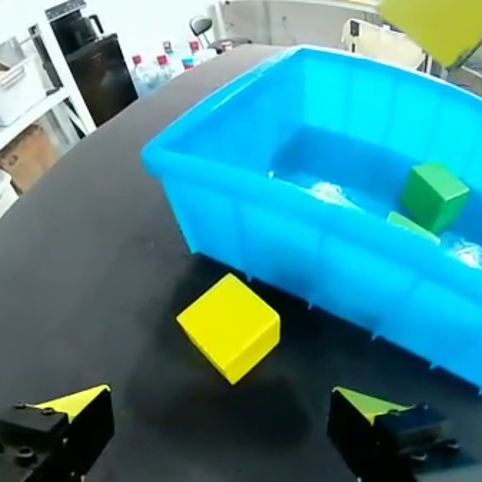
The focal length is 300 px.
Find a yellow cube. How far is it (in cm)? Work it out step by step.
Location: (229, 326)
Opposite edges: (202, 355), (259, 298)
Size in the image = √((259 − 202)² + (355 − 298)²) = 81 px
Actual size ≈ 3.2 cm
Depth = focal length × actual size ÷ size in the image = 300 × 3.2 ÷ 81 = 11.9 cm
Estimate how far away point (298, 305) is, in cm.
14.7
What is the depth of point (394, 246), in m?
0.075
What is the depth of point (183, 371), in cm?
13.9
